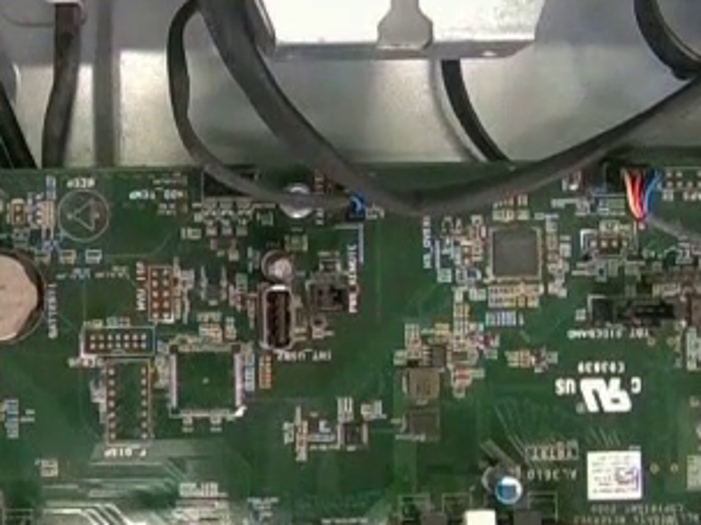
nearer to lens (the green motherboard seen at (227,366) / the spot at pixel (433,8)) ... The spot at pixel (433,8).
spatial distance the green motherboard seen at (227,366) to the spot at pixel (445,463) ... 5.6 cm.
sensor-to-spot at pixel (227,396) distance ... 21.5 cm.
the spot at pixel (470,281) / the spot at pixel (644,139) distance ... 5.0 cm.
estimated 3D distance, the spot at pixel (357,241) to the spot at pixel (433,8) ... 8.8 cm.
distance between the spot at pixel (227,396) and the spot at pixel (551,26) ... 12.4 cm.
measured depth of the spot at pixel (644,139) ... 22.0 cm.
